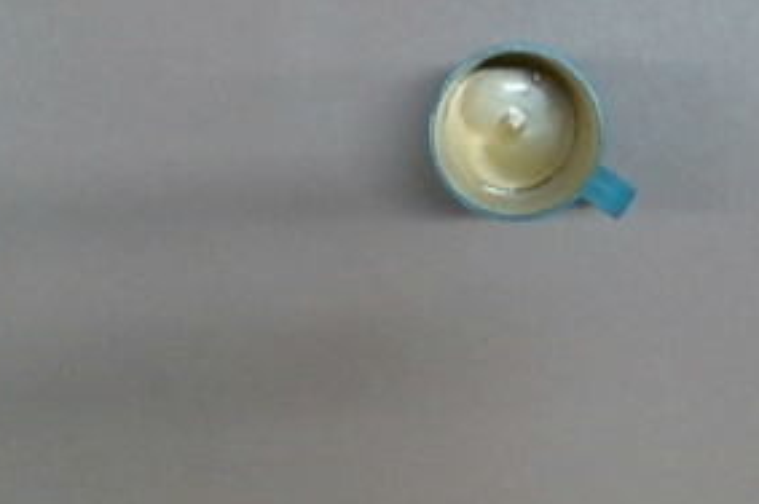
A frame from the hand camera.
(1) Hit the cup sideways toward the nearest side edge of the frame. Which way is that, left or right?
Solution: right
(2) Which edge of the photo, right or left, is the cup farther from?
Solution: left
